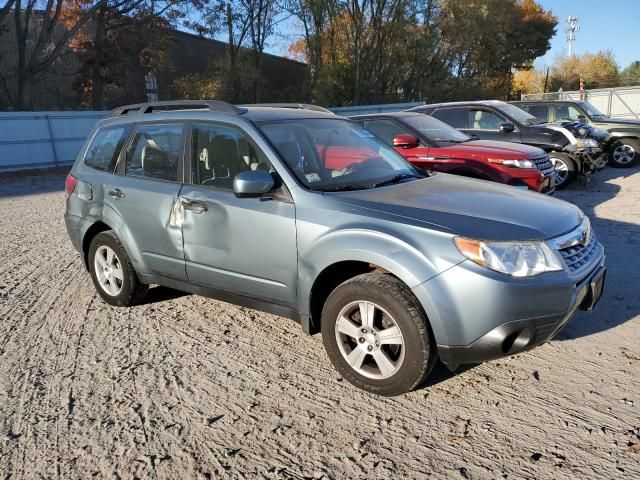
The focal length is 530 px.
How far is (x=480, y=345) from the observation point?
295 centimetres

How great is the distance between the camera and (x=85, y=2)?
24.3m

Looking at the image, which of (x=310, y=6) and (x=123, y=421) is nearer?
(x=123, y=421)

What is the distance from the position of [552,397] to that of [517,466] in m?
0.75

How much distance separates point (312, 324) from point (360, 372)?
1.57 ft

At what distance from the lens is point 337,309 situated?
333cm

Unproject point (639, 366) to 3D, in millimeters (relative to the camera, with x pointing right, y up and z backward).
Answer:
(2122, -840, -3512)

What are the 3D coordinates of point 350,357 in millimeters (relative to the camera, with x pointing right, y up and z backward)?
(194, -746, -3355)

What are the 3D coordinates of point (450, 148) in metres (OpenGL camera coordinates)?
(1.94, 1.36, -7.86)

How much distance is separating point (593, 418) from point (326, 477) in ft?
5.11

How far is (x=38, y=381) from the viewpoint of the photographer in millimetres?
3596

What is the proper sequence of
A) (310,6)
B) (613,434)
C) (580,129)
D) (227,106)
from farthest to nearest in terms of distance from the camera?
(310,6), (580,129), (227,106), (613,434)

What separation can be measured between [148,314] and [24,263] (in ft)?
9.18

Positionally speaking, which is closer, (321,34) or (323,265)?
(323,265)

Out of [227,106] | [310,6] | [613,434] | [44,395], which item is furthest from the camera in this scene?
[310,6]

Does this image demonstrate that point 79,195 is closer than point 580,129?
Yes

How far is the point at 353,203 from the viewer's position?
134 inches

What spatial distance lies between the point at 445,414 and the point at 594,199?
7.57 meters

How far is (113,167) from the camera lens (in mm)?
4836

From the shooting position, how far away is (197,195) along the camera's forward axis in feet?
13.3

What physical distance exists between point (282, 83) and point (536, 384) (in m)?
35.3

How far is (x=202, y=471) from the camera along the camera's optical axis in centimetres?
265

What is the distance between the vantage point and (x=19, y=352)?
4062mm
